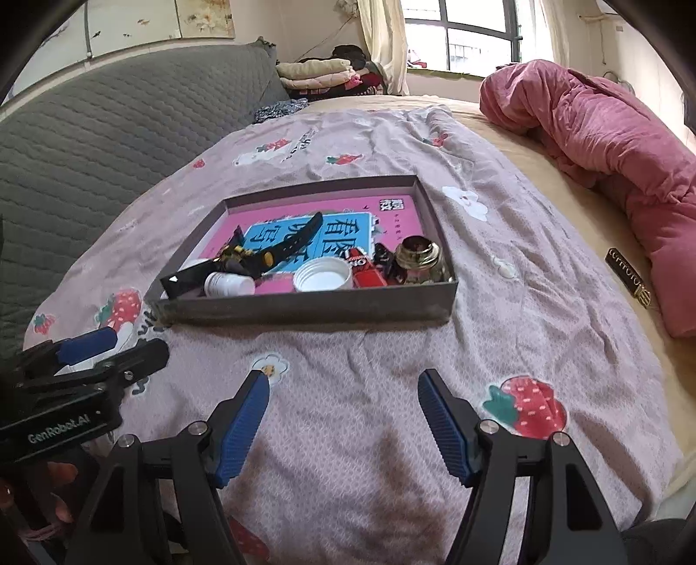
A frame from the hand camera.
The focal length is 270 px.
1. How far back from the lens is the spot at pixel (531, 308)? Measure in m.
0.206 meters
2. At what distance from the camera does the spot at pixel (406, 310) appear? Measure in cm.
20.4 centimeters
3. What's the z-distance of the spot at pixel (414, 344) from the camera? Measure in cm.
19.9 centimeters
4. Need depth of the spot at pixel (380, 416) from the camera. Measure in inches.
6.5 inches
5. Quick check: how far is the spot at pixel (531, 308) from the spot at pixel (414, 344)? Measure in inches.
4.9 inches
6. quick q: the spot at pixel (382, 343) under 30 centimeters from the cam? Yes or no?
yes
